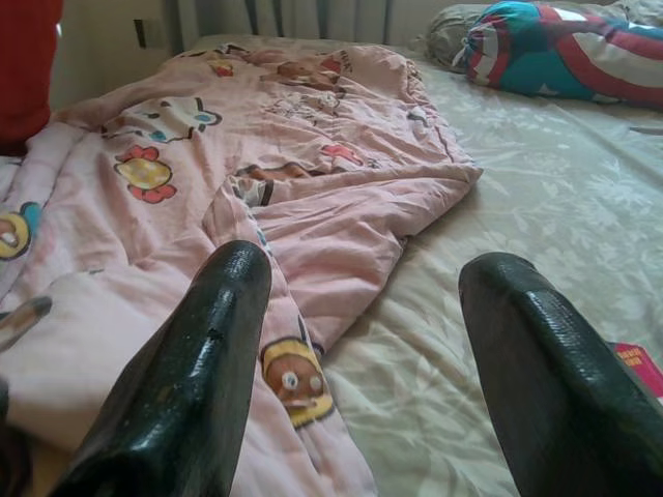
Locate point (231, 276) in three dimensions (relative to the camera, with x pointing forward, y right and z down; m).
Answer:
(0.085, -0.021, 0.006)

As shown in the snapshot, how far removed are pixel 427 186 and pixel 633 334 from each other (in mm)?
277

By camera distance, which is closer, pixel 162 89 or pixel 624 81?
pixel 162 89

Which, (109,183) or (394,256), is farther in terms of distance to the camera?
(109,183)

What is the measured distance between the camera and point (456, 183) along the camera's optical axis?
578mm

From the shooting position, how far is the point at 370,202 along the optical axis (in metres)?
0.483

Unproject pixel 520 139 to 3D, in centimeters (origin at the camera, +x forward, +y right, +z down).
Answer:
(82.1, 37.0, -21.8)

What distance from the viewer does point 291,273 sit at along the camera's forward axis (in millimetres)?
391

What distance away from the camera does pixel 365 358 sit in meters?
0.366

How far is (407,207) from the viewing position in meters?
0.489

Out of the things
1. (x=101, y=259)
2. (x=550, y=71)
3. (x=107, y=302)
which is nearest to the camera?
(x=107, y=302)

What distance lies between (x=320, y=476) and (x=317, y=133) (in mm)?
587

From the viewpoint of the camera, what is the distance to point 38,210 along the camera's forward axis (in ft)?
1.383

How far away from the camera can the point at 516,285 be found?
3.17 inches

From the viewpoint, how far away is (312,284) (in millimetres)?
386

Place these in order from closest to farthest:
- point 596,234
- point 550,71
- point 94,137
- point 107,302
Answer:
point 107,302, point 596,234, point 94,137, point 550,71

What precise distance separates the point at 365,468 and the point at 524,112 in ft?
3.030

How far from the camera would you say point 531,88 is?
3.403 feet

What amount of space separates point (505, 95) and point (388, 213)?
76.2 centimetres

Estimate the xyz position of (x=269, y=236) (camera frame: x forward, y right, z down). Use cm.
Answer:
(43.8, -6.7, -1.3)

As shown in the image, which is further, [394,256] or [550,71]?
[550,71]

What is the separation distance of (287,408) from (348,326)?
0.122 metres

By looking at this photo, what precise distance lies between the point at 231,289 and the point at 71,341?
18.1 cm
